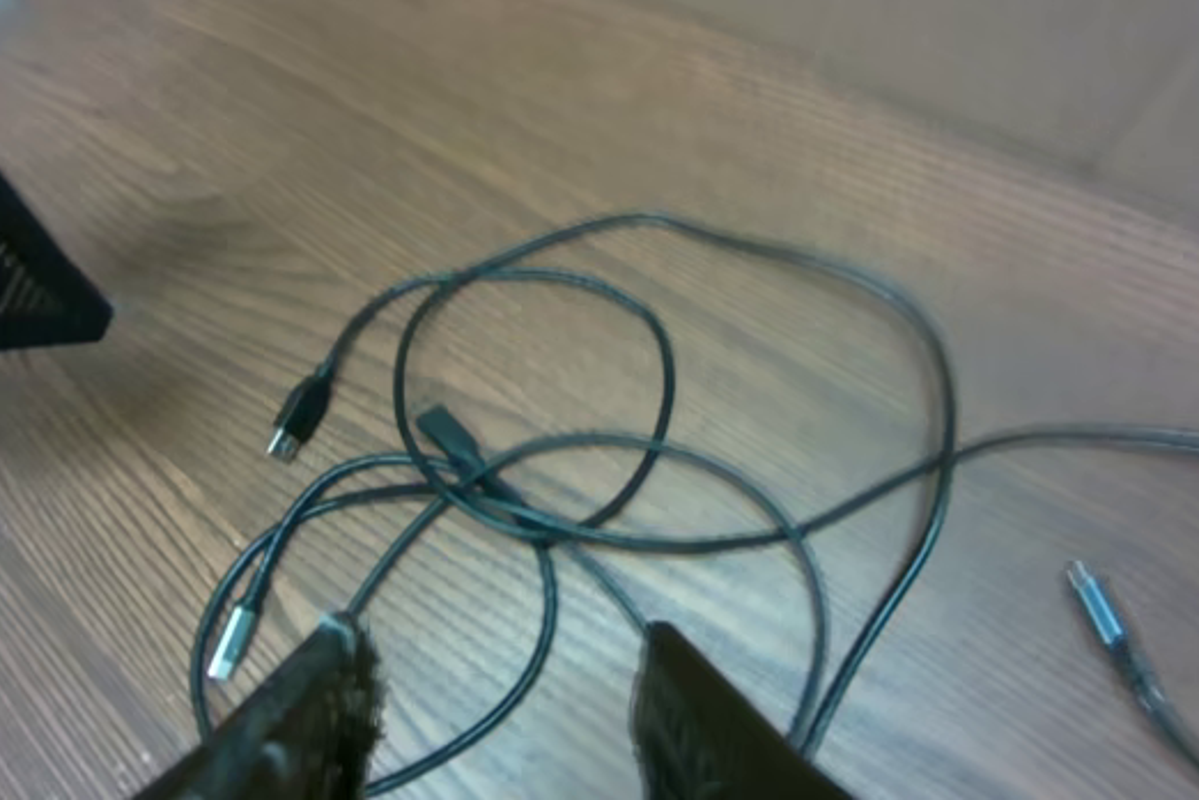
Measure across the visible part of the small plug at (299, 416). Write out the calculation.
Real size ≈ 4.1 cm
Opposite edges: (280, 456), (320, 376)
Apparent size = √((320 − 280)² + (456 − 376)²) = 89 px
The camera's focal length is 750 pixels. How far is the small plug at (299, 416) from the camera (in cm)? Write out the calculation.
Depth = focal length × real size ÷ apparent size = 750 × 4.1 ÷ 89 = 34.6 cm
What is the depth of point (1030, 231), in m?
0.342
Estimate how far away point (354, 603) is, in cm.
30.8
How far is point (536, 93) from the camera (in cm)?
41.9
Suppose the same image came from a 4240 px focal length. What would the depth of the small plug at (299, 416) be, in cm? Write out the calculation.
Depth = focal length × real size ÷ apparent size = 4240 × 4.1 ÷ 89 = 195.3 cm
